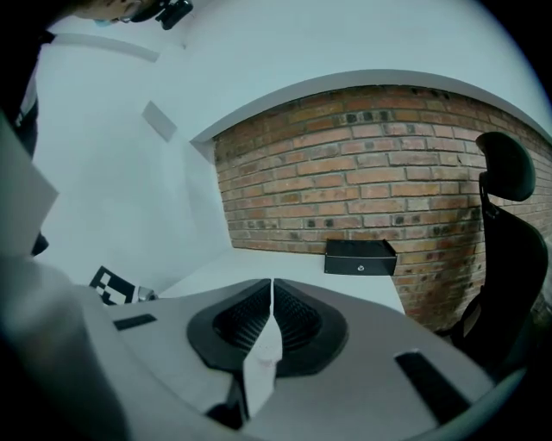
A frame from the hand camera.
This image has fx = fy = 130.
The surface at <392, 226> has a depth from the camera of 0.42 metres.
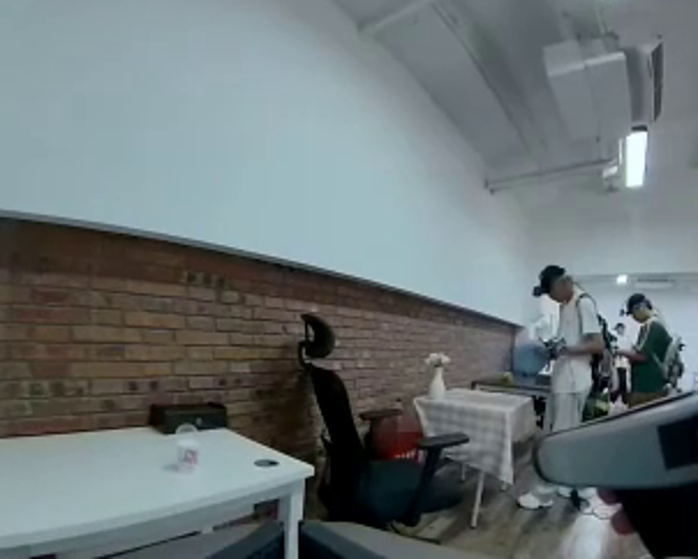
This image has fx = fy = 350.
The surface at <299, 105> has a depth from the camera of 1.63 metres.
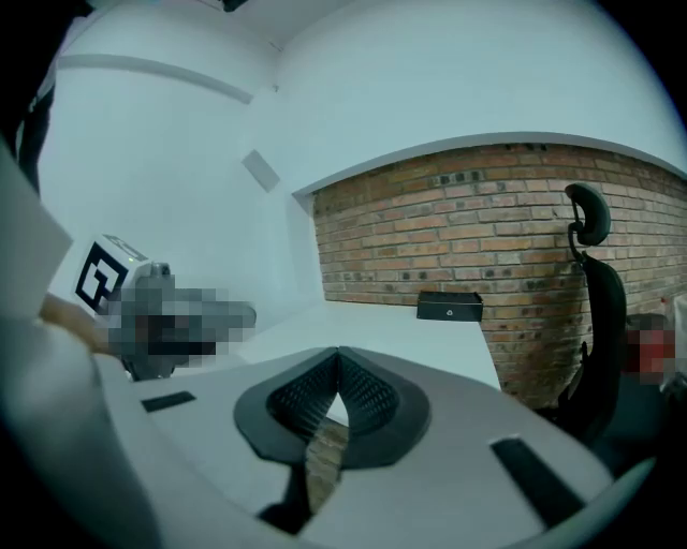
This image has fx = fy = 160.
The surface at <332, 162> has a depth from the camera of 0.68 metres.
